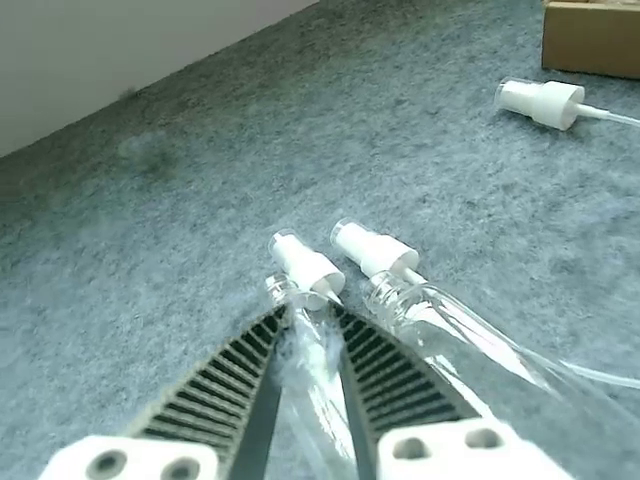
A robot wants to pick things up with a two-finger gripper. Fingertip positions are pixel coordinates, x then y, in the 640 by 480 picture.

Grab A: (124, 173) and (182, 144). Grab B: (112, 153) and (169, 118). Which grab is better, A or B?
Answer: A

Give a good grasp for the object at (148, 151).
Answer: [[121, 177], [180, 137]]

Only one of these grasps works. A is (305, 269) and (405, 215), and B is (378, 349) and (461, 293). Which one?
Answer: B

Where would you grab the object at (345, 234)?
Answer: [[350, 317], [443, 260]]

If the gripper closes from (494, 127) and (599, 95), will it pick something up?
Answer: Yes

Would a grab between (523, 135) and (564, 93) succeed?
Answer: Yes

